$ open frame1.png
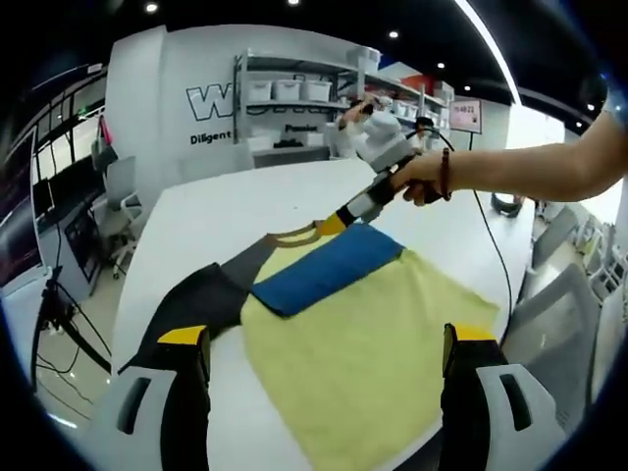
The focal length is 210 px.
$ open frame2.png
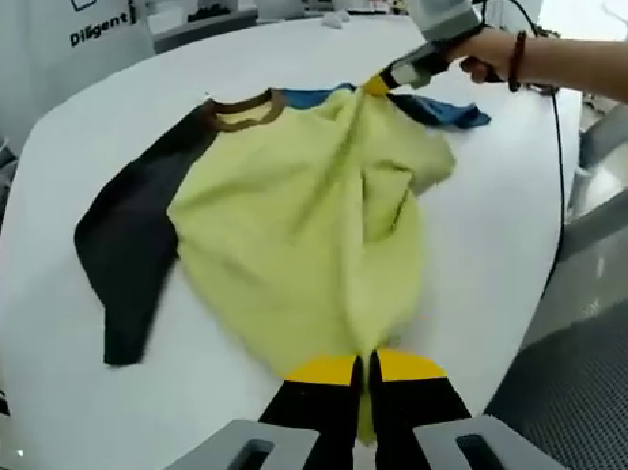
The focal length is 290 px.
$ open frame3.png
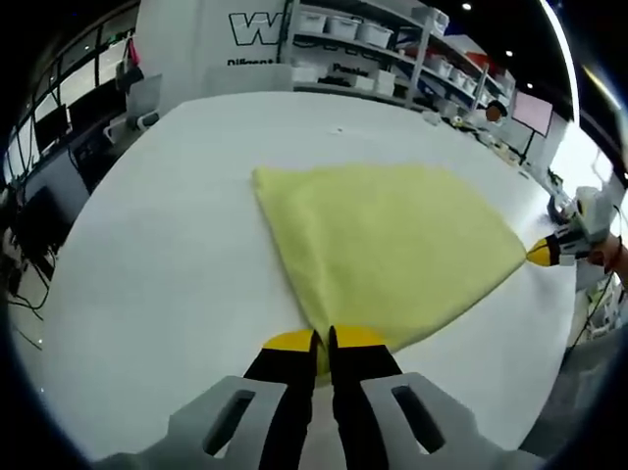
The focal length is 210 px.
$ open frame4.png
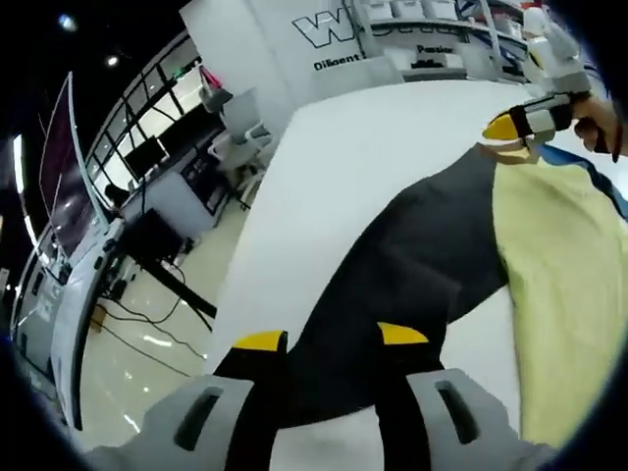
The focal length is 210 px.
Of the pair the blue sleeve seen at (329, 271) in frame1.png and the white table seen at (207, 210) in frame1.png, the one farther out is the white table.
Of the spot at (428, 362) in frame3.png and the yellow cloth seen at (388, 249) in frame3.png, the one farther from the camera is the yellow cloth seen at (388, 249) in frame3.png.
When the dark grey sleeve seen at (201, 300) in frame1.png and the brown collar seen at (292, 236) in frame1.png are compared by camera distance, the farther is the brown collar.
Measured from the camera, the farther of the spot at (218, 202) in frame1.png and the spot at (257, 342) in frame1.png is the spot at (218, 202) in frame1.png.
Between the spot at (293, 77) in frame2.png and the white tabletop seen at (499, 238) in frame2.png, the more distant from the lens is the spot at (293, 77) in frame2.png.
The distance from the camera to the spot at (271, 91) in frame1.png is 189.5 centimetres.
